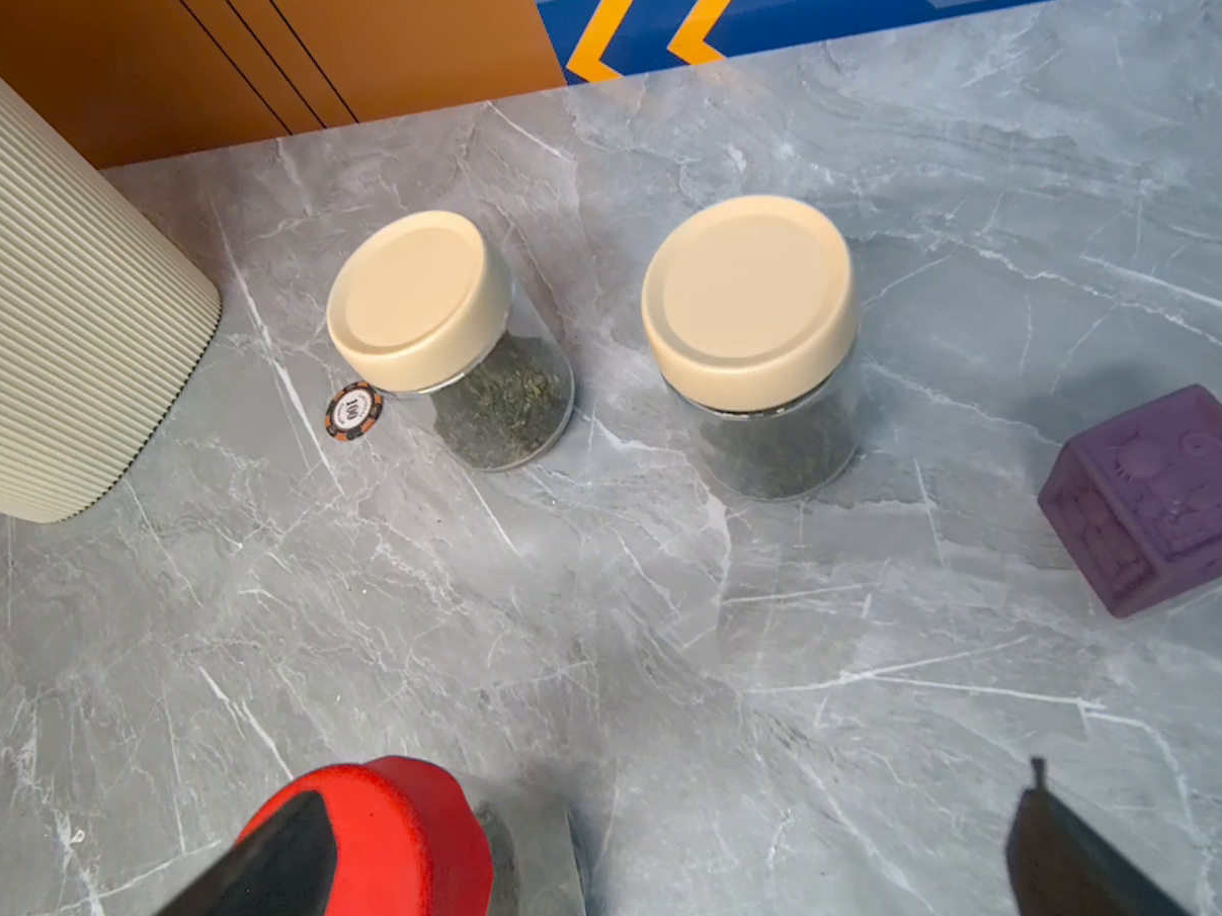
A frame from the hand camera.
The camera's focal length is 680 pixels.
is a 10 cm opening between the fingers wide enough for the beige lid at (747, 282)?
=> yes
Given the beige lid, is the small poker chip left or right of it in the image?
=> left
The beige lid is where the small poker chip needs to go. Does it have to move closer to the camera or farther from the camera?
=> closer
